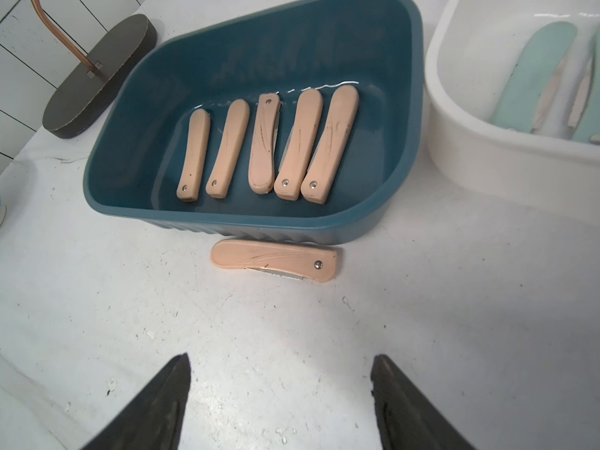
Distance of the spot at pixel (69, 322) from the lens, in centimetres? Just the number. 22.7
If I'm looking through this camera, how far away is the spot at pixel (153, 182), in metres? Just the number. 0.246
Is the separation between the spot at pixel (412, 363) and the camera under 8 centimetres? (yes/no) No
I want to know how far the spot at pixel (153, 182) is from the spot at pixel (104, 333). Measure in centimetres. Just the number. 13.7
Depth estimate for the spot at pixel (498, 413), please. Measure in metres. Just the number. 0.131
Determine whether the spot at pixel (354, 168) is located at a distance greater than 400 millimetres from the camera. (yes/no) No
